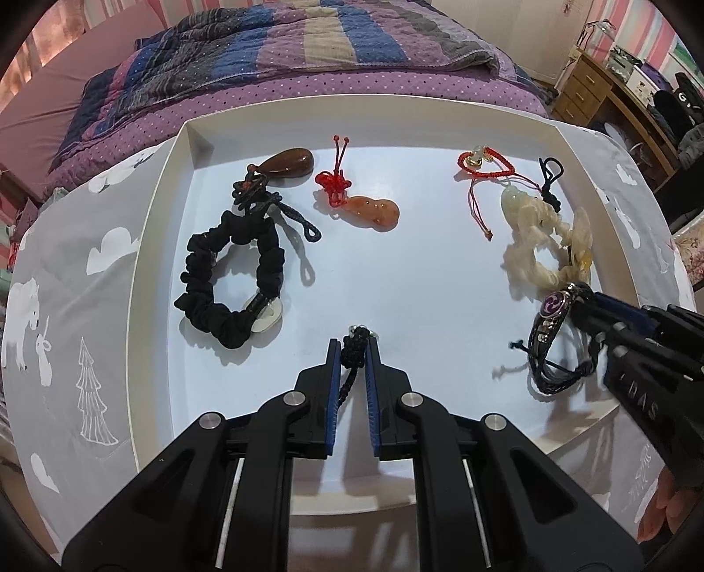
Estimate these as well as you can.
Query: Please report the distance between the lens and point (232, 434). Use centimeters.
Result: 6.4 cm
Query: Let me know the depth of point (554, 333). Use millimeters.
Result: 126 mm
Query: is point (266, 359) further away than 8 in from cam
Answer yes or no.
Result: No
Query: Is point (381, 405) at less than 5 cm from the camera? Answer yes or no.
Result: No
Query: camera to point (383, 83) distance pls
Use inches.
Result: 26.2 in
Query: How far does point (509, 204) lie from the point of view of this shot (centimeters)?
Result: 16.6 cm
